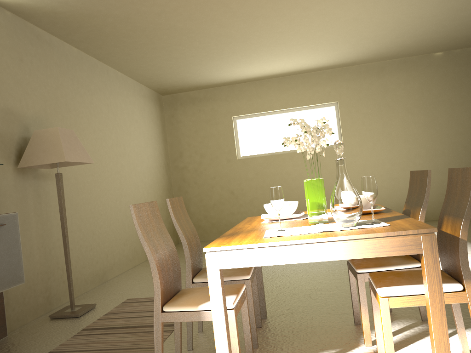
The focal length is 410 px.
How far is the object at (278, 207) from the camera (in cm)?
214.5
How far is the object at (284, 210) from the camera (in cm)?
274.1
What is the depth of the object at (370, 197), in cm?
199.3
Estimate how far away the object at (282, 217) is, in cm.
274.1
